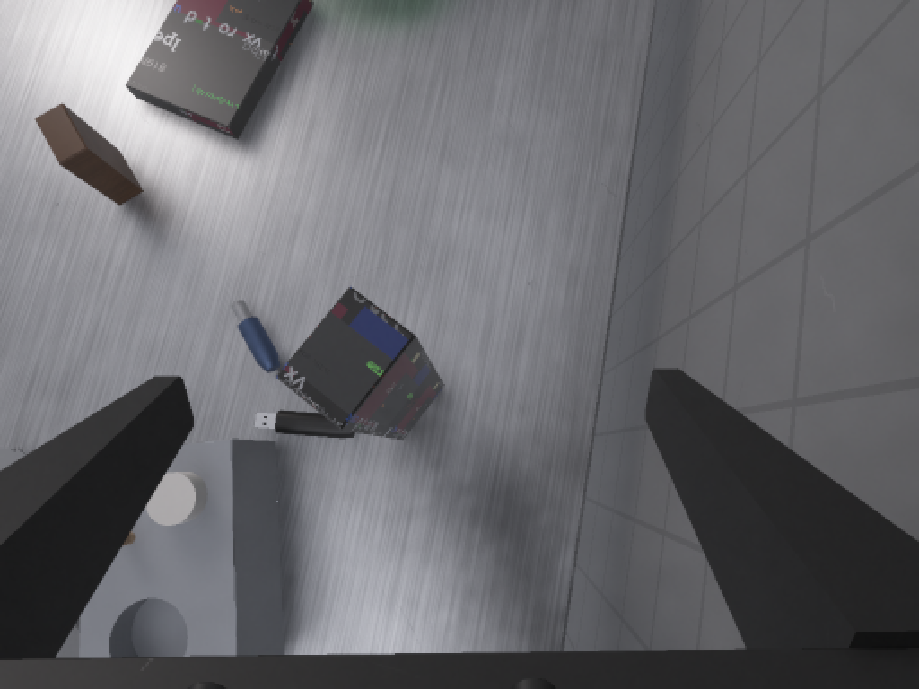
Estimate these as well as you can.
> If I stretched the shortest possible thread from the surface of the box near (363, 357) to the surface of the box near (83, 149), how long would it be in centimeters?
19.1
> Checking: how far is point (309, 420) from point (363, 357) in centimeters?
13.7
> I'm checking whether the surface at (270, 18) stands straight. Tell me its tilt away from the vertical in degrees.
90
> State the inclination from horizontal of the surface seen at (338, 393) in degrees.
0
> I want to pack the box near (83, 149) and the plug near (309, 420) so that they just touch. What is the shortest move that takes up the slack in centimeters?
15.8
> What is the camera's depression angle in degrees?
79
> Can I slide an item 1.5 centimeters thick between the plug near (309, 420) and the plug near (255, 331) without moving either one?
Yes
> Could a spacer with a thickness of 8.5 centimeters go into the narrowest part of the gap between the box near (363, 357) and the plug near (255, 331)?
No
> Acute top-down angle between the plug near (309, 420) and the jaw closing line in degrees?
5
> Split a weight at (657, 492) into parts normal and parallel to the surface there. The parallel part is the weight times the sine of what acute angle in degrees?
90
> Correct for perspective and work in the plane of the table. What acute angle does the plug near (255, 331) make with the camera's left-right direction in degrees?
58
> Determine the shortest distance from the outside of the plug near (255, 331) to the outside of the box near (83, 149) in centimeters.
9.7
